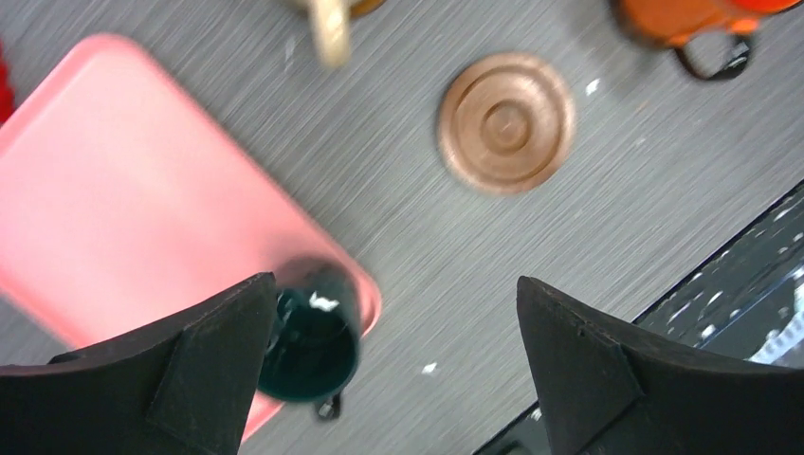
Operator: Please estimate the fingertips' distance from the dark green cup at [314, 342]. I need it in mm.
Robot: Something like 181 mm.
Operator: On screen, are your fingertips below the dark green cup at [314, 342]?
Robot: No.
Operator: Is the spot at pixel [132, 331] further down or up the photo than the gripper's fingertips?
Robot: The spot at pixel [132, 331] is further down in the photo.
